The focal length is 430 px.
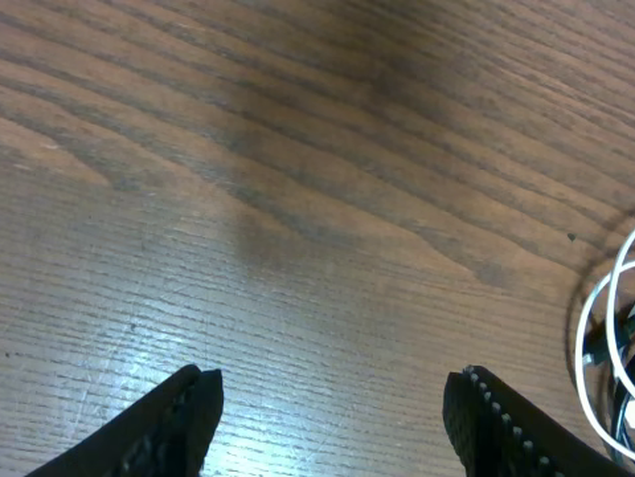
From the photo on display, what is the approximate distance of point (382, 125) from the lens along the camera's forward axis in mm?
183

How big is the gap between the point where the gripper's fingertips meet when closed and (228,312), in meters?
0.096

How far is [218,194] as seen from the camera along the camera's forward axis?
0.582 feet

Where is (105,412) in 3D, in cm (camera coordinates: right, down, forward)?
(-8.7, 7.2, 18.0)

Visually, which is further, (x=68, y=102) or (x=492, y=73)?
(x=492, y=73)

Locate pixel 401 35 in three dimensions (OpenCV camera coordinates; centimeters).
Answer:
(3.6, -8.6, 18.1)

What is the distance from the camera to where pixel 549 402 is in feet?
0.677

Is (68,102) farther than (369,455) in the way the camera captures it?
No

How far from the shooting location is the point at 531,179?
0.194 metres

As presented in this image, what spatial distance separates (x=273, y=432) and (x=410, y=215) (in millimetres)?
113

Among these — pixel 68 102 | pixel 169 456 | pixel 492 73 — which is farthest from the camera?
pixel 492 73

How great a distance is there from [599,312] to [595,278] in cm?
1.7

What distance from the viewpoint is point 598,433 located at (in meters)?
0.204

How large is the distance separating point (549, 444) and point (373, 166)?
13.8 centimetres

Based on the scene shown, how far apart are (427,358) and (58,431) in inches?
6.26

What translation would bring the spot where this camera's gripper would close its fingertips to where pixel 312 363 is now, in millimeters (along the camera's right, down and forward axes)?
(-5, 21, 94)

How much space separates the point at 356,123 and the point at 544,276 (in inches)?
4.51

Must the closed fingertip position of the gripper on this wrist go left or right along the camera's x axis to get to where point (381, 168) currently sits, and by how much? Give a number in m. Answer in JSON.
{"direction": "right", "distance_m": 0.025}

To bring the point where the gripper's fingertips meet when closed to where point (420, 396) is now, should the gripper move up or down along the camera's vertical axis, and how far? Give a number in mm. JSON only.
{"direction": "down", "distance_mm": 40}

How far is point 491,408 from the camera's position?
0.243ft

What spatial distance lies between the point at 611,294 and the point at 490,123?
9.8 cm

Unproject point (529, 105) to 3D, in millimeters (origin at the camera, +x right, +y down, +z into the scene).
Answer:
(97, -61, 191)

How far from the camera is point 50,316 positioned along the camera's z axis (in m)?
0.174

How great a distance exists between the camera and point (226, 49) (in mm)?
173

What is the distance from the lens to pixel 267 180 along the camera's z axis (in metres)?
0.179

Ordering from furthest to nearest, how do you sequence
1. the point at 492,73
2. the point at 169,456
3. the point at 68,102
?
the point at 492,73, the point at 68,102, the point at 169,456

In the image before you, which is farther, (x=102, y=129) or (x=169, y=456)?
(x=102, y=129)
